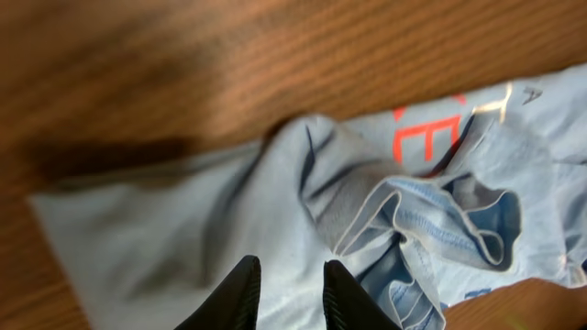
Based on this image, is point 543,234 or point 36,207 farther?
point 543,234

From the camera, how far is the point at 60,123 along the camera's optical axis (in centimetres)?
13.5

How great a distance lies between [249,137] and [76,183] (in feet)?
0.290

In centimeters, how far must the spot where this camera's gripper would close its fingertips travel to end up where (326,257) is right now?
8.9

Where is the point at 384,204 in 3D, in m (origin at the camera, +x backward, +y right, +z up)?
(-0.144, 0.044, -0.019)

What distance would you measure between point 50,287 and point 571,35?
38.5 cm

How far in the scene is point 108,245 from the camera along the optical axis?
146 mm

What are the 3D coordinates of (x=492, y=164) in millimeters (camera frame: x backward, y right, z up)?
(-211, 141, 1)

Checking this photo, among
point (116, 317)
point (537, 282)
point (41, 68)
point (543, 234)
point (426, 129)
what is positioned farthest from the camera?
point (537, 282)

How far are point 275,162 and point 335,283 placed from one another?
90 mm

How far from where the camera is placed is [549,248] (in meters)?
0.246

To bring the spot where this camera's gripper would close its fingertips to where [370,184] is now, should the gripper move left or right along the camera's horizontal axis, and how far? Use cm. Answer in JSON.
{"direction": "right", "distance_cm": 3.7}

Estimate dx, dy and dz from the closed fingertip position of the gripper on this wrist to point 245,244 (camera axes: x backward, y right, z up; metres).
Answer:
(-0.065, -0.025, -0.008)

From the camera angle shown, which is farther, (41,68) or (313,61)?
(313,61)

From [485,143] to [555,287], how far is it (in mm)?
255

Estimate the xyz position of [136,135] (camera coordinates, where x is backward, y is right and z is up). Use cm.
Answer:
(-14.7, -7.9, 1.5)

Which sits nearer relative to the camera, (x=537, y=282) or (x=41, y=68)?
(x=41, y=68)

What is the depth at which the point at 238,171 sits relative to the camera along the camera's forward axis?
0.162m

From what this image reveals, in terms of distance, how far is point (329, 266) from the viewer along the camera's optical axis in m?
0.085

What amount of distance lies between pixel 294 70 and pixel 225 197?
0.260ft

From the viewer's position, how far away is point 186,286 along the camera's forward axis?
159 millimetres

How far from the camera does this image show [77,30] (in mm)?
128

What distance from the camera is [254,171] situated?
0.521 ft

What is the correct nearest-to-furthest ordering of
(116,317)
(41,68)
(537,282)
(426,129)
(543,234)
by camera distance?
1. (41,68)
2. (116,317)
3. (426,129)
4. (543,234)
5. (537,282)

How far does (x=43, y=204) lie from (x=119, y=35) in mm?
87

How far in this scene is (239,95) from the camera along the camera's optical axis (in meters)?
0.158

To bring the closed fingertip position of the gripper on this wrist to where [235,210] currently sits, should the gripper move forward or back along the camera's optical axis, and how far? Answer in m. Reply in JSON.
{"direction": "forward", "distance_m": 0.063}
